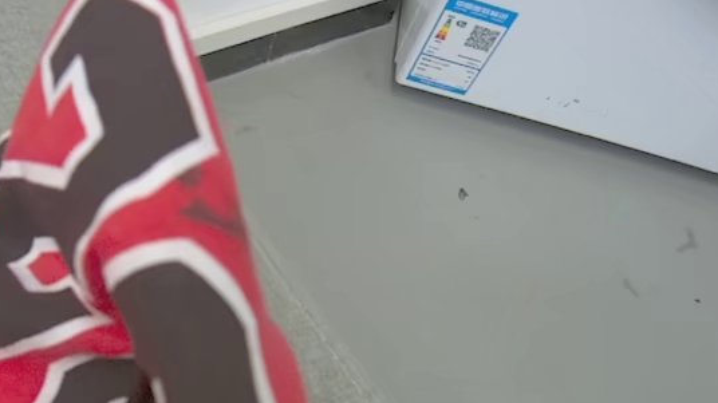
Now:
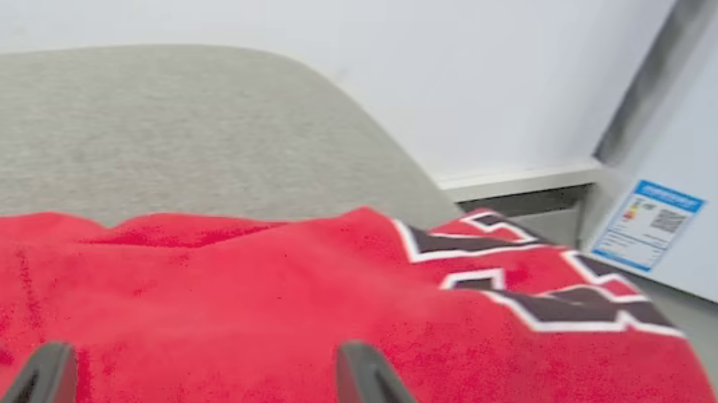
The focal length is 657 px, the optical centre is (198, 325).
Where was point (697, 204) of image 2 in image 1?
[510, 17]
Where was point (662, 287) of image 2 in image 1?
[476, 108]
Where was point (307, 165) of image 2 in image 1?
out of view
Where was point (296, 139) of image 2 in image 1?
out of view
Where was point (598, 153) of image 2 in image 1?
out of view
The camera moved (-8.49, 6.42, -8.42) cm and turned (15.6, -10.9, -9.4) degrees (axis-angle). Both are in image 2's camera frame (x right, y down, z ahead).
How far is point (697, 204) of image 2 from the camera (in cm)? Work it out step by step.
Same point in image 1: (510, 17)
Lens distortion: too large to triangulate
Depth ≈ 70.4 cm
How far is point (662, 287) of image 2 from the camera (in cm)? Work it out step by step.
Same point in image 1: (476, 108)
Lens distortion: too large to triangulate
Depth ≈ 79.6 cm
